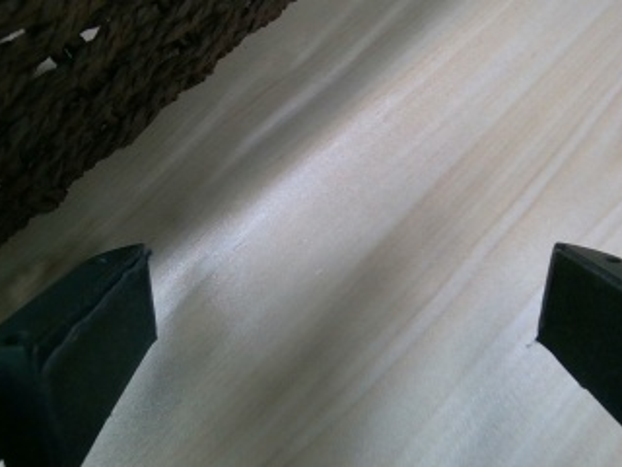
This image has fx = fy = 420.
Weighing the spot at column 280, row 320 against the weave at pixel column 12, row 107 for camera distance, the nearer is the weave at pixel column 12, row 107.
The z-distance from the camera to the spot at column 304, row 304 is 12.4 cm.
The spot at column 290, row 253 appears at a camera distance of 12.5 cm.
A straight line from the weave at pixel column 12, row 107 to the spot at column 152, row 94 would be 3.5 cm long.
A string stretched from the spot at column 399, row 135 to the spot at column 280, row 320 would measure 6.8 cm.
